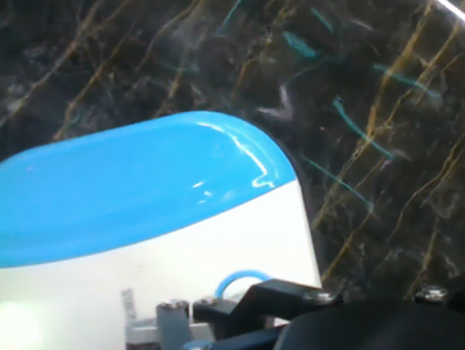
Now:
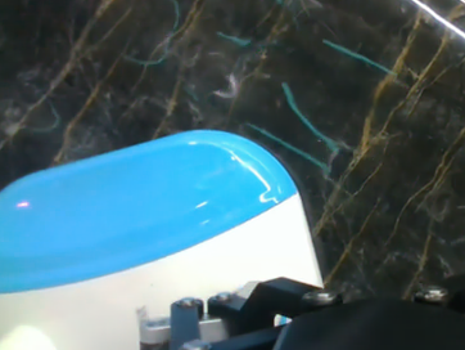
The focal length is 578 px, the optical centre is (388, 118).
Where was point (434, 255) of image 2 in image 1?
[439, 254]
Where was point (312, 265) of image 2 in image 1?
[309, 257]
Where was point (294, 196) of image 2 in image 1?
[293, 182]
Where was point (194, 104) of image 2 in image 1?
[196, 87]
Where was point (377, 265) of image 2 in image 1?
[377, 262]
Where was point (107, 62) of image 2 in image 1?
[112, 42]
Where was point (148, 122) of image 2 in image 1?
[149, 104]
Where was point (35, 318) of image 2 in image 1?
[19, 295]
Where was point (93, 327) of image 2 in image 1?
[76, 308]
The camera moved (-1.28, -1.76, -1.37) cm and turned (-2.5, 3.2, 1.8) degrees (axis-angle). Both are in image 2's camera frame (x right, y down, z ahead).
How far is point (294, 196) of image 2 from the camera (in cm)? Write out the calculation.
In image 1: (293, 182)
Lens distortion: small
With the camera's turn undone = (293, 182) rotated by (2.5, -3.2, -1.8) degrees = (262, 161)
Shift in y = 161 - 196 = -35 px
Pixels from centre = 161 - 118 = 43 px
Depth = (focal length * move down - pixels from centre * move ahead) / shift = (578 * (-1.76) - 43 * (-1.37)) / (-35) = (-1017.28 - (-58.91)) / (-35) = -958.37 / (-35) = 27.4 cm
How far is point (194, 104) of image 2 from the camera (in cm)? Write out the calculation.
In image 1: (196, 87)
Lens distortion: small
With the camera's turn undone = (196, 87) rotated by (2.5, -3.2, -1.8) degrees = (157, 67)
Shift in x = 157 - 194 = -37 px
Pixels from centre = 157 - 388 = -231 px
Depth = (focal length * move right - pixels from centre * move ahead) / shift = (578 * (-1.28) - (-231) * (-1.37)) / (-37) = (-739.84 - 316.47) / (-37) = -1056.31 / (-37) = 28.5 cm
